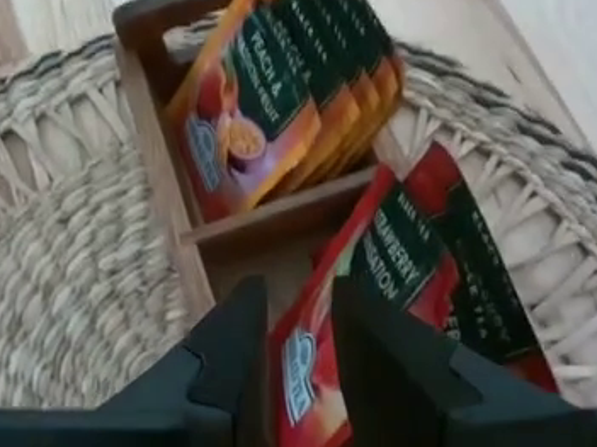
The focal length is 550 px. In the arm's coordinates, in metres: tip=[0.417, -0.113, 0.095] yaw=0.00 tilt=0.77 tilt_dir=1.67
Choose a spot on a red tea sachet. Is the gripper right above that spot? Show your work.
Red tea sachet: pixel (381, 272)
Where the gripper would land: (299, 330)
Gap right in the picture ≈ 0.021 m
Gap up in the picture ≈ 0.013 m
Picture right, in the arm's axes = (cos(yaw), sin(yaw)) = (cos(0.00), sin(0.00)) = (1.000, 0.000)
Picture up, in the arm's axes = (-sin(yaw), cos(yaw)) = (0.000, 1.000)
Move = gap right * picture right + gap up * picture up = 0.021 * (1.000, 0.000) + 0.013 * (0.000, 1.000) = (0.021, 0.013) m
Goal = tip + move = (0.417, -0.113) + (0.021, 0.013) = (0.438, -0.100) m
Distance to move = sqrt(0.021^2 + 0.013^2) = 0.025 m
Lined up (within 0.02 m)? 0.025 >= 0.02, so no
